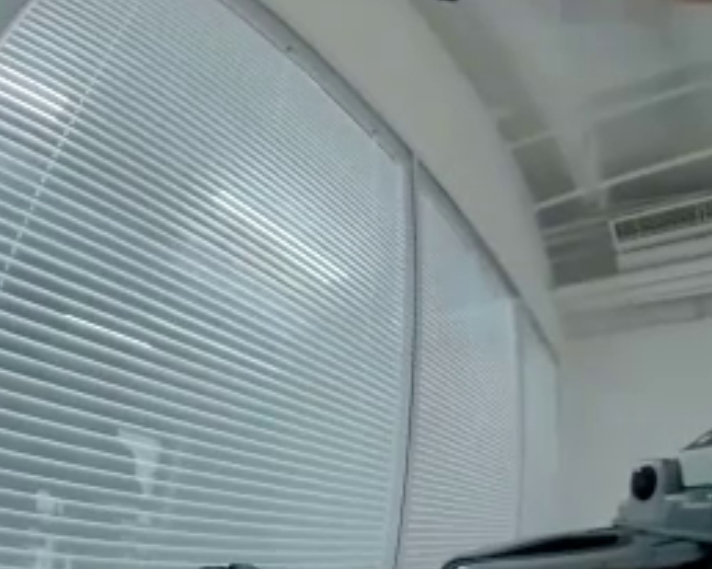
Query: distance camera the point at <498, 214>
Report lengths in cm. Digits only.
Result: 218.7
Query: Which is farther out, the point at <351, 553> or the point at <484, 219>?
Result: point at <484, 219>
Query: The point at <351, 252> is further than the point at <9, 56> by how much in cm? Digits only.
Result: 56.2
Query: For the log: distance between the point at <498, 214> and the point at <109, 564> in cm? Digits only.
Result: 218.9
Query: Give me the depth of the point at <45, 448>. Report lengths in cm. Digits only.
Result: 37.3
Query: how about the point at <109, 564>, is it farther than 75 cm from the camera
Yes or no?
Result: no
